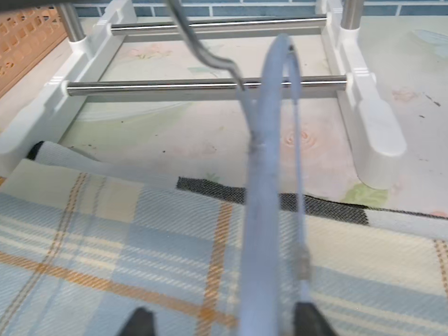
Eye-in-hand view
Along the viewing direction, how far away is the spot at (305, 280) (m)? 0.225 metres.
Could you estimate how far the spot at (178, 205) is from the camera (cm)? 26.8 centimetres.
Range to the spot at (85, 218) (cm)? 27.5 centimetres.
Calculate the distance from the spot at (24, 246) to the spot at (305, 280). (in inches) 8.6 inches.
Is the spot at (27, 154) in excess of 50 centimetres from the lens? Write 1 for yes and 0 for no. 0
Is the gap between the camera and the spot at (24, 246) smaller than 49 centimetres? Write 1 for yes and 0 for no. 1
